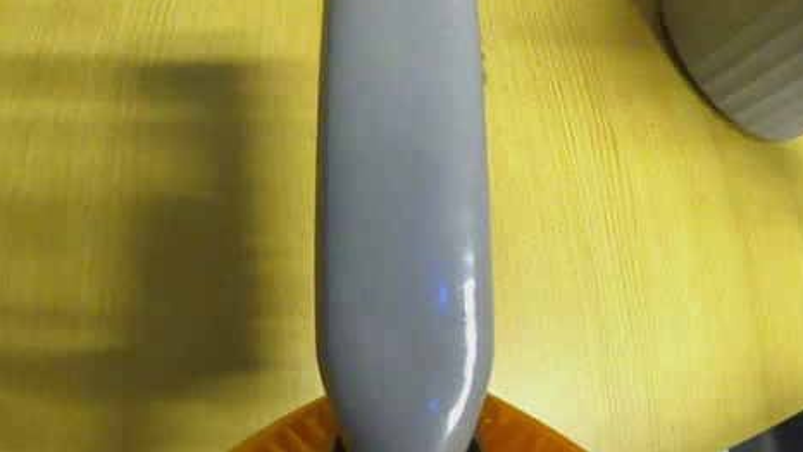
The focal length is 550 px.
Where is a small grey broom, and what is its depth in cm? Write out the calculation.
Pixel: (404, 171)
Endpoints: (317, 327), (491, 327)
Span in the image = 491 - 317 = 174 px
Real span ≈ 3.2 cm
Depth = focal length * real span / span in the image = 550 * 3.2 / 174 = 10.1 cm
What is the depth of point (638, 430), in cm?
23.1
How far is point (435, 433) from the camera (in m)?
0.087
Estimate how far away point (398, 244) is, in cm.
9.7
